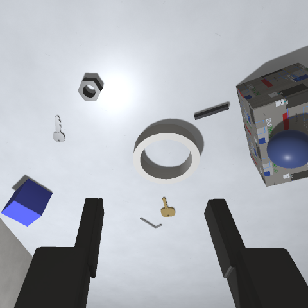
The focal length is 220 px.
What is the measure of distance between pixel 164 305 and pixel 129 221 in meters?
0.493

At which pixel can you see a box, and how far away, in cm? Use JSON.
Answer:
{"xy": [285, 110], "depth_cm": 22.9}

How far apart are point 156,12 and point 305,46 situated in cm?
16.5

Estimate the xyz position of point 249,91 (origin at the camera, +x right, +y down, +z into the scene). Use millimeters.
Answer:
(107, -71, 256)

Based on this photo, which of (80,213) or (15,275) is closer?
(80,213)

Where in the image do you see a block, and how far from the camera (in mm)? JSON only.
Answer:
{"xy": [28, 202], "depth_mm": 358}

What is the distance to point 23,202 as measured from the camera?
13.90 inches

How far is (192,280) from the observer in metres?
0.630

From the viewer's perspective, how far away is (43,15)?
22.7cm

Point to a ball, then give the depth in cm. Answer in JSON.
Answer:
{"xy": [290, 149], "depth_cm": 21.7}

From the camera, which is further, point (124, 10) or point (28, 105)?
point (28, 105)

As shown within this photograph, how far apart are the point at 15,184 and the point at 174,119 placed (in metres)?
0.322

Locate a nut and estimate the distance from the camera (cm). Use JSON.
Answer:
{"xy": [86, 93], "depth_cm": 27.5}

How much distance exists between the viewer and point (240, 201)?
0.413m

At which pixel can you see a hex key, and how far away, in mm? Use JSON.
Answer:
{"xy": [151, 224], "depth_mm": 460}

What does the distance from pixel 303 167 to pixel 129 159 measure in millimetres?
232

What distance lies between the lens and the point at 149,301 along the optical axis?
744mm

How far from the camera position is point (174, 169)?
1.181 feet

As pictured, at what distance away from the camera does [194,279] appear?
2.057 feet

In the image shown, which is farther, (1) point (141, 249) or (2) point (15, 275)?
(2) point (15, 275)

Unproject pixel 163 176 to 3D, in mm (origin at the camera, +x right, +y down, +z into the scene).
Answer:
(14, 36, 351)

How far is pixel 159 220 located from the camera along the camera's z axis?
0.455 m
